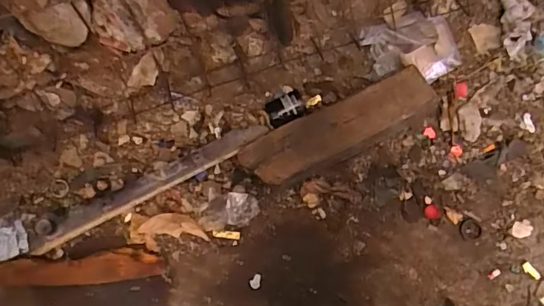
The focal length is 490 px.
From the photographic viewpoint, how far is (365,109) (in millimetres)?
1071

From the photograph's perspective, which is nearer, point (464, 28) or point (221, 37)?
point (221, 37)

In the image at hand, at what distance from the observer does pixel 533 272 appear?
104.0cm

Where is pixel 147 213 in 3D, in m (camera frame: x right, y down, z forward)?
(-0.279, 0.137, 1.118)

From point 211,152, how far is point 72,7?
0.40m

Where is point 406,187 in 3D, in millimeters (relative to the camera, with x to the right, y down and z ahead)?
(305, 79, 1110)

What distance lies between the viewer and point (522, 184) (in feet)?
3.61

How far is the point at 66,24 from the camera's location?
36.26 inches

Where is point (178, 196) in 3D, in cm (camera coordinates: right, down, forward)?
(-21.0, 9.9, 112.1)

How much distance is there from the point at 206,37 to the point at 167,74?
13.2 centimetres

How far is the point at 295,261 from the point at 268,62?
1.487ft

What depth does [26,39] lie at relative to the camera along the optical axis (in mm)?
988

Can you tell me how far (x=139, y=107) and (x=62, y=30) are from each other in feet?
0.78

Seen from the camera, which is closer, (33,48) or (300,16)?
(33,48)

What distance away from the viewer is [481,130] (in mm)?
1133

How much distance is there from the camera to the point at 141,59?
1.09m

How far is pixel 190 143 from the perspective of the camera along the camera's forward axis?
1.13m

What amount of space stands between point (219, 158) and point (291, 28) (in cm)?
32.6

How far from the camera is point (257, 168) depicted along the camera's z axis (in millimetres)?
1062

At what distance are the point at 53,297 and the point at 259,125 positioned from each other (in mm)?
569
